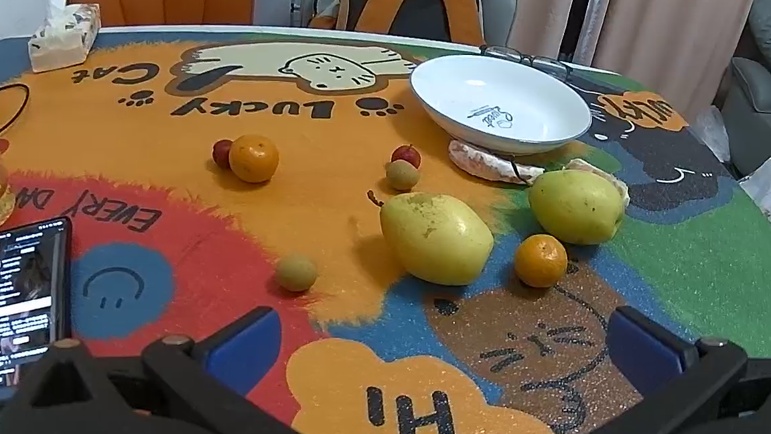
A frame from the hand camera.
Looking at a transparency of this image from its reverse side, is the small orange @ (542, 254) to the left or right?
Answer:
Left.
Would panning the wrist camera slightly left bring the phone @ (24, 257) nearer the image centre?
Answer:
Yes.
